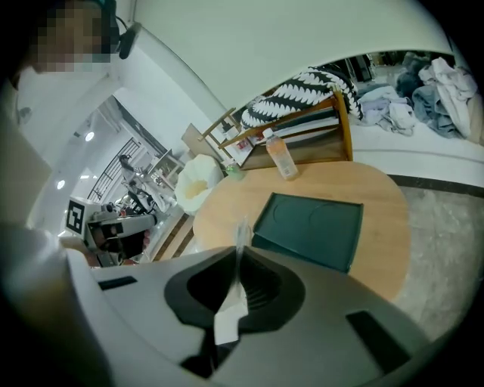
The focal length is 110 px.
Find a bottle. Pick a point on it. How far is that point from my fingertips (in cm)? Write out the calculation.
Where the fingertips would meet: at (235, 245), depth ≈ 10.7 cm
Bottle: at (280, 155), depth ≈ 36.9 cm
Forward = object depth − fingertip depth = 36.9 − 10.7 = 26.2 cm
Right of the fingertips ≈ 13.5 cm
Down from the fingertips ≈ -17.7 cm
Straight-line distance = √(forward² + right² + down²) = √(26.2² + 13.5² + (-17.7)²) = 34.4 cm
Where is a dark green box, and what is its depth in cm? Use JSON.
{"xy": [310, 226], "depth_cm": 23.8}
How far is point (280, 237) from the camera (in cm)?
26.8
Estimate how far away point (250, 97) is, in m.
0.781
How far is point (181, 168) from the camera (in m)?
1.999
